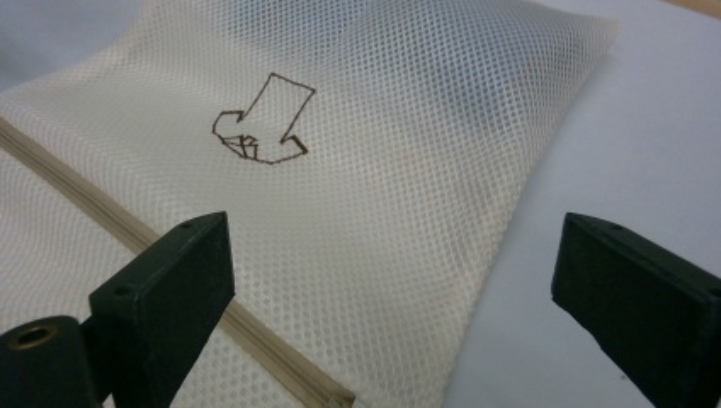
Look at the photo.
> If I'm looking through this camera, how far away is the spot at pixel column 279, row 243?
18 cm
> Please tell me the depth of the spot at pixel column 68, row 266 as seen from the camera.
17 cm
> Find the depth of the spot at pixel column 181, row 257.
7 cm
